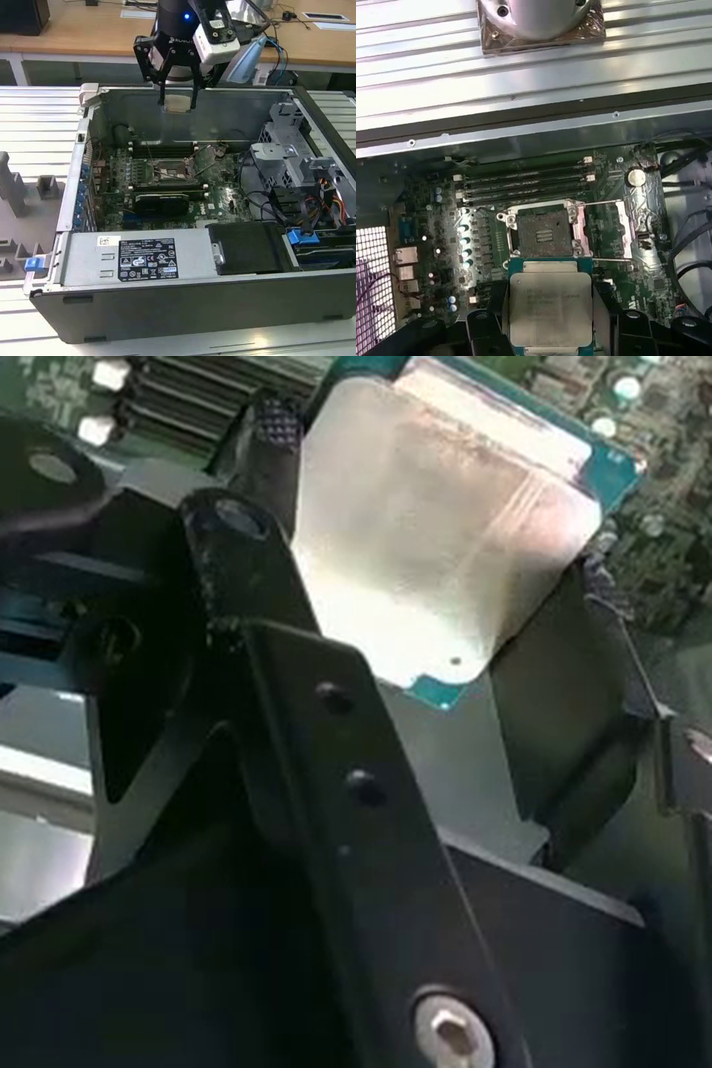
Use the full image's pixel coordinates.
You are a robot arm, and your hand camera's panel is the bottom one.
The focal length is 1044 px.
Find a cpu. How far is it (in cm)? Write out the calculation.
Position in the image: (438, 511)
Edge pixels: (301, 444), (547, 593)
Apparent span = sqrt((547 - 301)**2 + (593 - 444)**2) = 288 px
True span ~ 4.0 cm
Distance = focal length * true span / apparent span = 1044 * 4.0 / 288 = 14.5 cm
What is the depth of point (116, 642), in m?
0.11
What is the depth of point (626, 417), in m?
0.34
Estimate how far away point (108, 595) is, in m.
0.10
